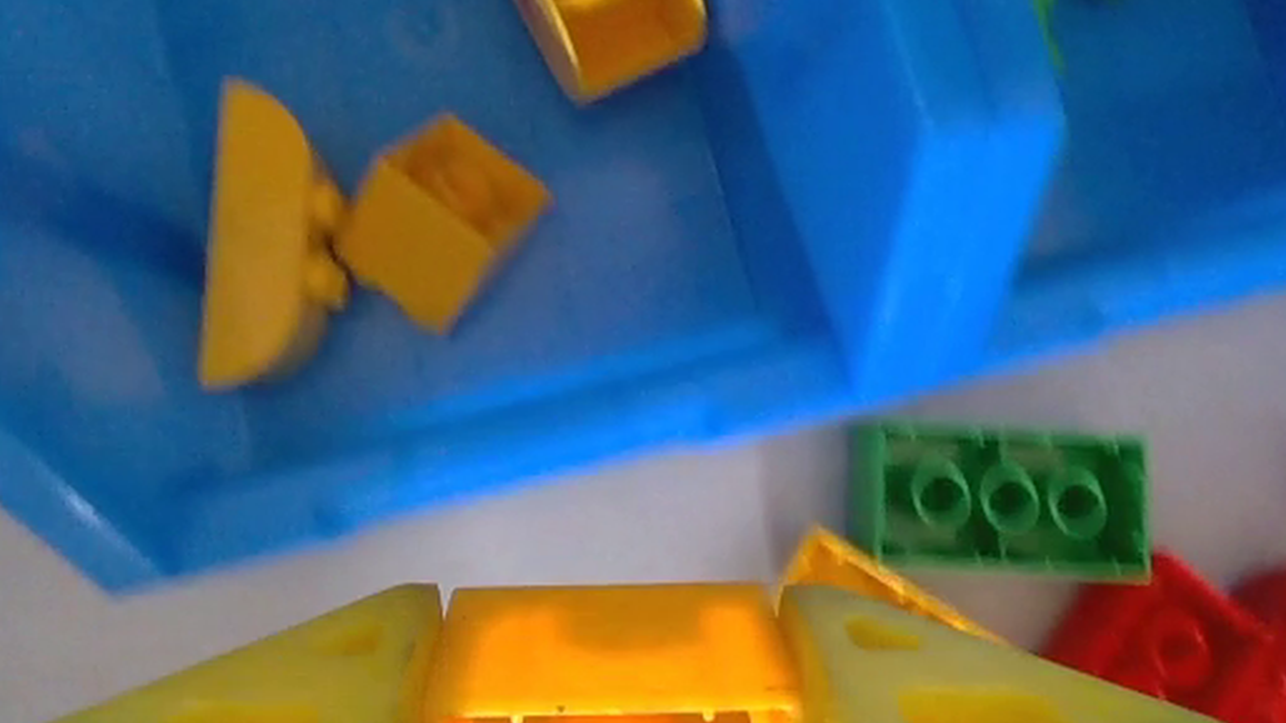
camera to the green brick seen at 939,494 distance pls 22.4 centimeters.
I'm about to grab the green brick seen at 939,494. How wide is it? 3.0 centimeters.
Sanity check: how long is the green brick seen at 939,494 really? 6.6 centimeters.
